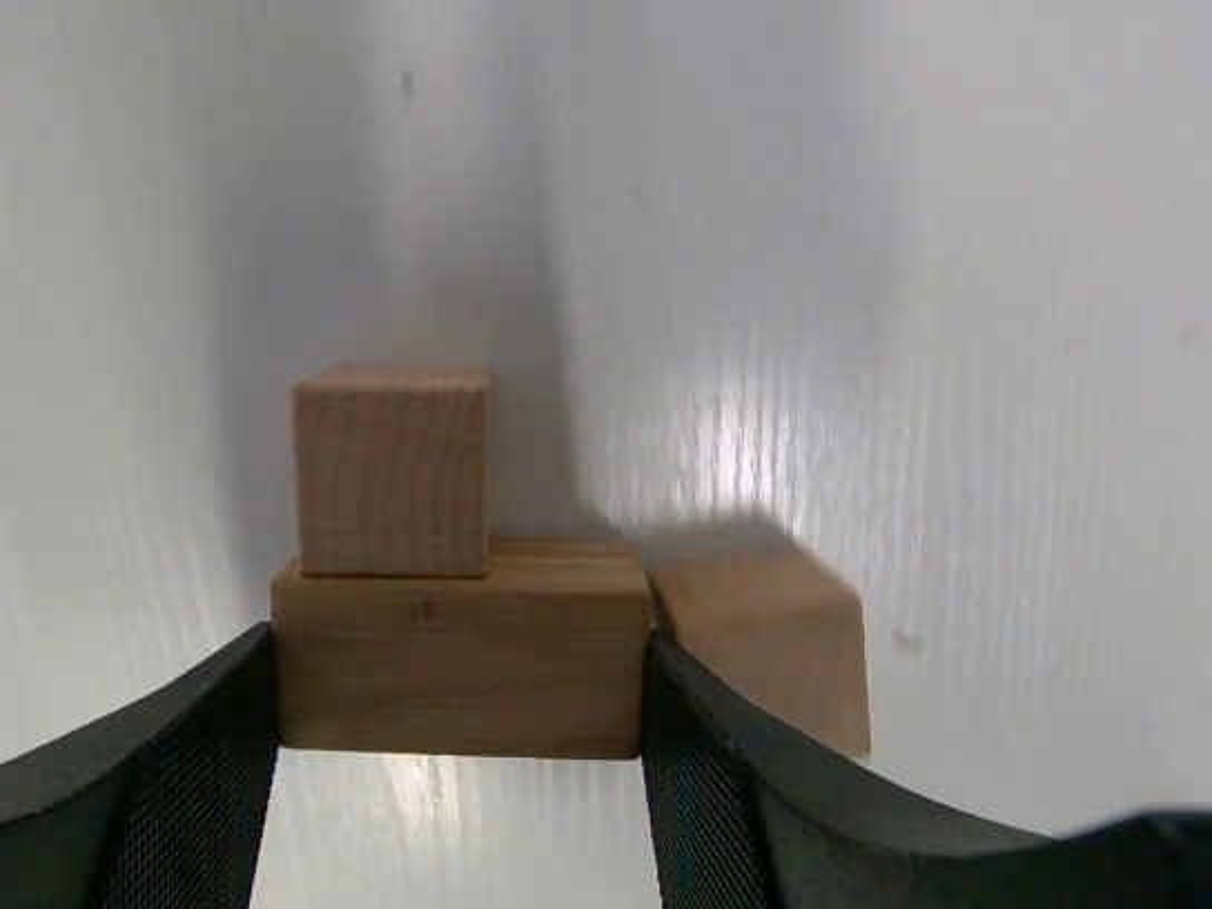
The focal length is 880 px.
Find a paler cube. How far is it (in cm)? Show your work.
Position in the image: (393, 473)
Edges: (295, 473), (489, 473)
Size in pixels = 489 - 295 = 194 px
True size ~ 3.0 cm
Distance = focal length * true size / size in pixels = 880 * 3.0 / 194 = 13.6 cm
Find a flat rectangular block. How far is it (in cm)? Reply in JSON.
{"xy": [462, 658], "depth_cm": 13.6}
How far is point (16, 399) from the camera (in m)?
0.156
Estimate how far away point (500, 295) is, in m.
0.151
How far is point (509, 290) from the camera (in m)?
0.150
